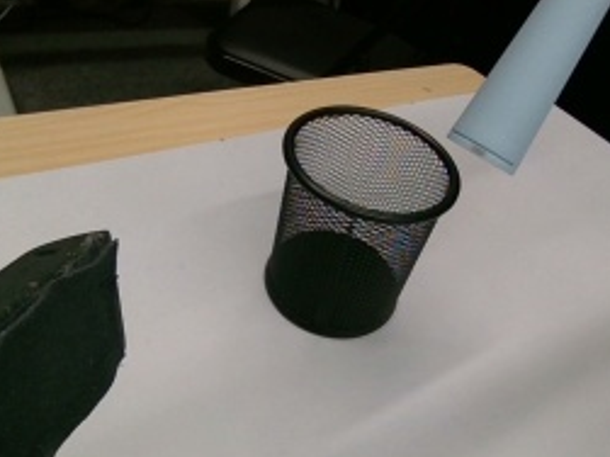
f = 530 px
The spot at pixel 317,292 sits 0.279 m from the camera.
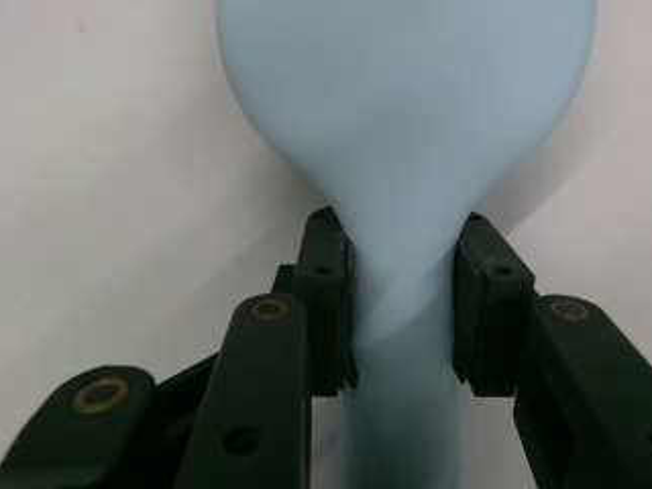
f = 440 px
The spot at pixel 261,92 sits 0.076 m from the camera.
